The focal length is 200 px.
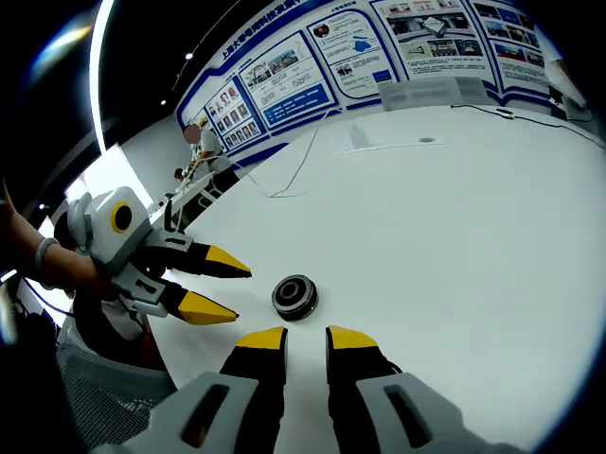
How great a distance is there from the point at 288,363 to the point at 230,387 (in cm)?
11.2

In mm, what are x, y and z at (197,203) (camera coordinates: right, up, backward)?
(-1224, 335, -1999)

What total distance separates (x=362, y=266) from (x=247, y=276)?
112 millimetres

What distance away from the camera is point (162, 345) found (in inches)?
8.13

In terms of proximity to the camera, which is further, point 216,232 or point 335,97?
point 335,97

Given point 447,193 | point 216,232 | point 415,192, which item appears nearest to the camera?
point 447,193

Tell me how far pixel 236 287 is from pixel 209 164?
2342mm

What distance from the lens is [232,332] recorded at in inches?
7.44

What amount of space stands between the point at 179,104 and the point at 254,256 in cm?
471.5

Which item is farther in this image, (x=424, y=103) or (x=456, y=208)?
(x=424, y=103)

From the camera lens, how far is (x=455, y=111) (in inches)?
20.26

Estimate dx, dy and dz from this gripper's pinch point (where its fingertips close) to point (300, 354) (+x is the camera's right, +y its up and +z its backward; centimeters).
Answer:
(-0.9, -3.8, -1.9)

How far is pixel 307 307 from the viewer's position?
168 mm

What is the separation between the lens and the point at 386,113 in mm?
809

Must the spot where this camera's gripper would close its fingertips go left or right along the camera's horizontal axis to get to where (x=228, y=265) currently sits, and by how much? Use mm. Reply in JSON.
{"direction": "left", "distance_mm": 77}

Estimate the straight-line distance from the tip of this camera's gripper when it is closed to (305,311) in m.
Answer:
0.044

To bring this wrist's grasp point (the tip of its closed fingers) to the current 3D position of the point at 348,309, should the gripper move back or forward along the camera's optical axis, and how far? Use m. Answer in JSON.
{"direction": "forward", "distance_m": 0.035}

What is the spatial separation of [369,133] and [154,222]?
1866 mm

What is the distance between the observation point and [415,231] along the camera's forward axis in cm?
19.5

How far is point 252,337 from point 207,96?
388.9 centimetres

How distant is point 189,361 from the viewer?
0.561 ft

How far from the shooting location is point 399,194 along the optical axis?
0.846 feet

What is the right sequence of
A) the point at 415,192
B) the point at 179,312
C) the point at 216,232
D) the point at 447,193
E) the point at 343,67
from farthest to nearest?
the point at 343,67 > the point at 216,232 > the point at 415,192 > the point at 447,193 > the point at 179,312

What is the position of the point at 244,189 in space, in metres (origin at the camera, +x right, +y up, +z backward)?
(-0.202, 0.144, -0.623)

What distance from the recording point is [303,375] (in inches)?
5.04

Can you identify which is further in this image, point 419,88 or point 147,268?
point 419,88

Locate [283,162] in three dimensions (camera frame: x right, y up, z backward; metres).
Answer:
(-0.084, 0.260, -0.694)
